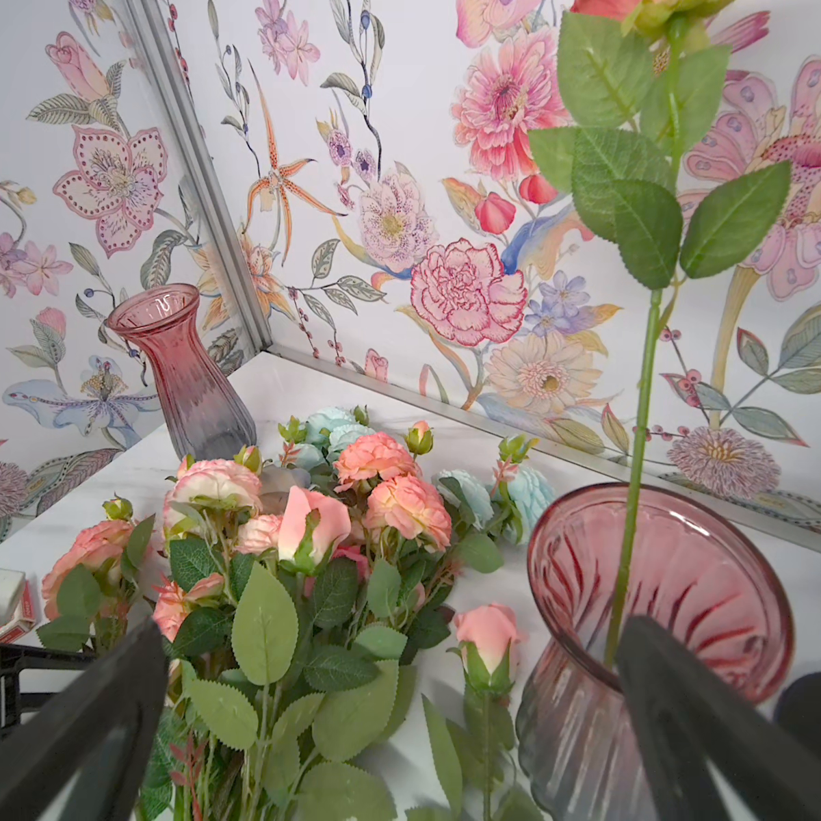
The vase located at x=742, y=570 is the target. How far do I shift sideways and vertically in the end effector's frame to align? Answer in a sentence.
In the gripper's frame, pointing the fingers straight at the vase located at x=742, y=570 calls for a shift of 150 mm to the right and 63 mm down.

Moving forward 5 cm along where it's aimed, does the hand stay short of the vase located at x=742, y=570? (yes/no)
yes

